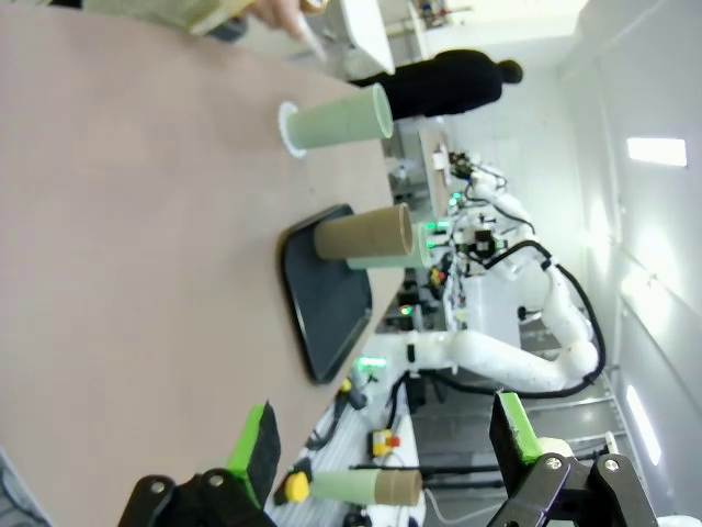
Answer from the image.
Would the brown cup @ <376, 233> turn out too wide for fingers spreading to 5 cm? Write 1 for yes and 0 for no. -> 1
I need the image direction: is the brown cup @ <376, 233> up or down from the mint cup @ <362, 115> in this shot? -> down
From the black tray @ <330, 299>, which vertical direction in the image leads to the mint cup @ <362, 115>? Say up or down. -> up
